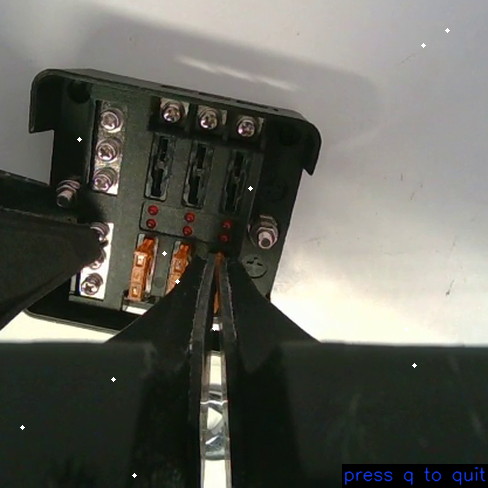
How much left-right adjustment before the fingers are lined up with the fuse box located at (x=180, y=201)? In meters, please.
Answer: Left 0.009 m
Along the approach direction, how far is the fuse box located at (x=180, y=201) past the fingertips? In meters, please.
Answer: 0.016 m
